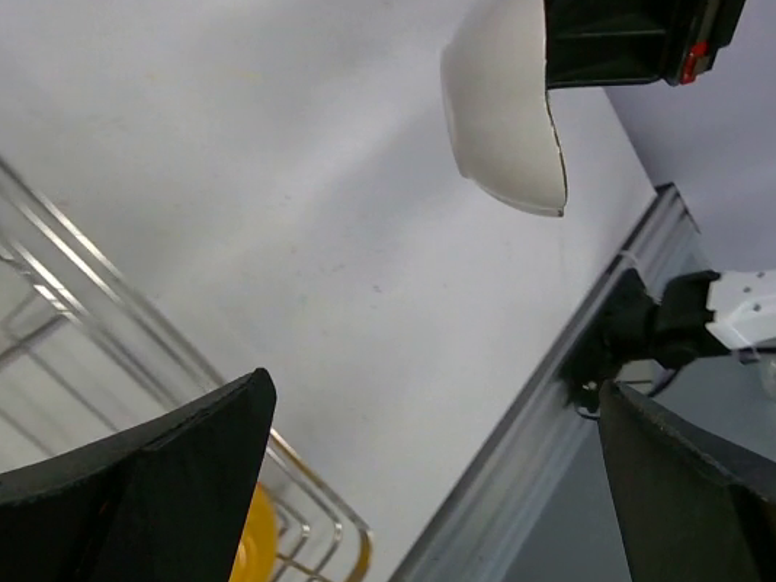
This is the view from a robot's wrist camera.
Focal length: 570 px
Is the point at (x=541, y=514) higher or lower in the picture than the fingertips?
lower
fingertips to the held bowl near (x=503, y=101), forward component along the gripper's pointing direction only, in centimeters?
approximately 10.0 cm
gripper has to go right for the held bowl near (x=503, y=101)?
yes
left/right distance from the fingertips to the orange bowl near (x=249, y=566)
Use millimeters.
left: 109 mm
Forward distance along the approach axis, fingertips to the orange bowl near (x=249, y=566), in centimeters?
approximately 1.1 cm
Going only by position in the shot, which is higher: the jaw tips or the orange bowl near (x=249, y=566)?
the jaw tips
